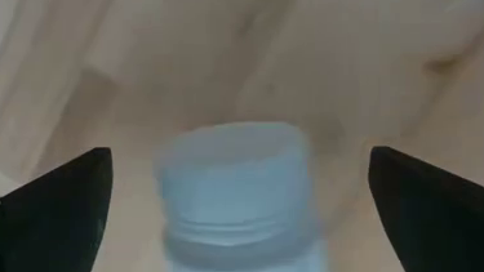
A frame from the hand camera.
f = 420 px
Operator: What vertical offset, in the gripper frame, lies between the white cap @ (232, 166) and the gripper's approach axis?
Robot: Should be 0.7 cm up.
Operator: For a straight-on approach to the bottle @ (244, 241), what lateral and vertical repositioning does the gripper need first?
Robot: Go 0.2 cm to the left and 0.9 cm down.
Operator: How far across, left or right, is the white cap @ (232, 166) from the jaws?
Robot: 0.5 cm to the left, approximately.
